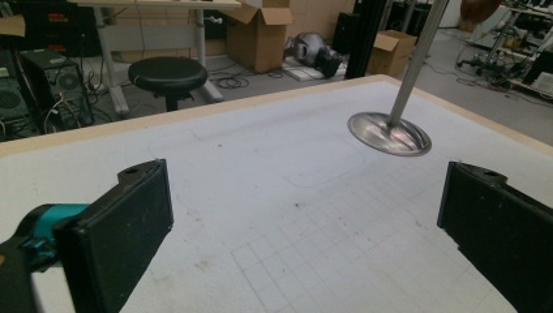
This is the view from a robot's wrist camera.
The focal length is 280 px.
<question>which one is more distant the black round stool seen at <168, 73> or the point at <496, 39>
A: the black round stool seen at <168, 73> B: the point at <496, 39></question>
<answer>B</answer>
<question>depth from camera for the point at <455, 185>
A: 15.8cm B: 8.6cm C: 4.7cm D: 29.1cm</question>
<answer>B</answer>
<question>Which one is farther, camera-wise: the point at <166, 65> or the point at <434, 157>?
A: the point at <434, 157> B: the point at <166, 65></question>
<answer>B</answer>
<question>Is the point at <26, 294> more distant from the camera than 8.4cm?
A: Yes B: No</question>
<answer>B</answer>
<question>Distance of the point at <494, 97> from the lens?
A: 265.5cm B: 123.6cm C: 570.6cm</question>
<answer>A</answer>
